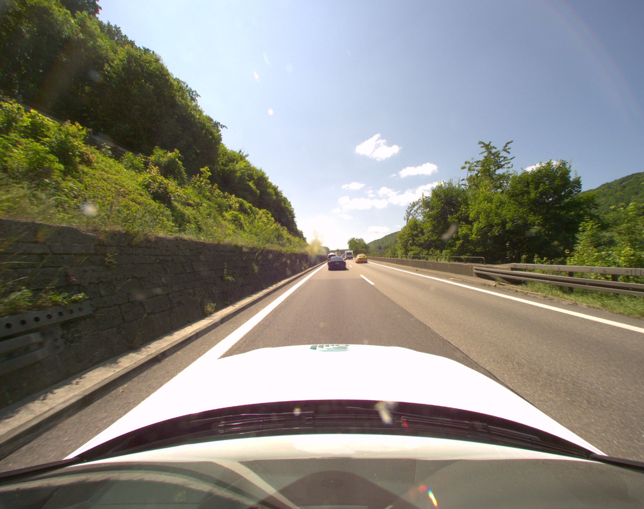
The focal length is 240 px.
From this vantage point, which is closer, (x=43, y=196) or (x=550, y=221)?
(x=43, y=196)

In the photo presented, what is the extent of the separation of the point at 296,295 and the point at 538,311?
7.37m

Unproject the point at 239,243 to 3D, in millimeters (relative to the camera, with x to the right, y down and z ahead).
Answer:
(-3464, -365, 9591)

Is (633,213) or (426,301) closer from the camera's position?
(426,301)

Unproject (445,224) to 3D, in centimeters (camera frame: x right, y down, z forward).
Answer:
(1134, -271, 2303)

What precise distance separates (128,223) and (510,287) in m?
12.3

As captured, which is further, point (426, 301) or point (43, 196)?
point (426, 301)

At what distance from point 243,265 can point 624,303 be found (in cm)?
1105

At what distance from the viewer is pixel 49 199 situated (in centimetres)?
505

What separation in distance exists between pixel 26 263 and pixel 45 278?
233 mm

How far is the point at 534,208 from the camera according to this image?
1888cm

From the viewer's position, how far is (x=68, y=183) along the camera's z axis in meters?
5.91

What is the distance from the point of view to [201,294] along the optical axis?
6.13 meters

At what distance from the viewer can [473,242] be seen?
65.6 feet

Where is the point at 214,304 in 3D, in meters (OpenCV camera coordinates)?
(-2.83, 1.28, 6.10)

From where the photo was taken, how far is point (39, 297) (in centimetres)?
281

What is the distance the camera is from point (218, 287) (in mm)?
6829

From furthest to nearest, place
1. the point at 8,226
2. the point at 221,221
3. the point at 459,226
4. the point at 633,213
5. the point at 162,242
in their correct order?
the point at 459,226 → the point at 221,221 → the point at 633,213 → the point at 162,242 → the point at 8,226

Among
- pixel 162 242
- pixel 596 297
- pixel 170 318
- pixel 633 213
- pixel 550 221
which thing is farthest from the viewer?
pixel 550 221

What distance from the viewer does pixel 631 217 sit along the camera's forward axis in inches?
385

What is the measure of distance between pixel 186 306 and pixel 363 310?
169 inches

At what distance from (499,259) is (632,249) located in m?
11.9

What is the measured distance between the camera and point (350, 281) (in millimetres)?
14018
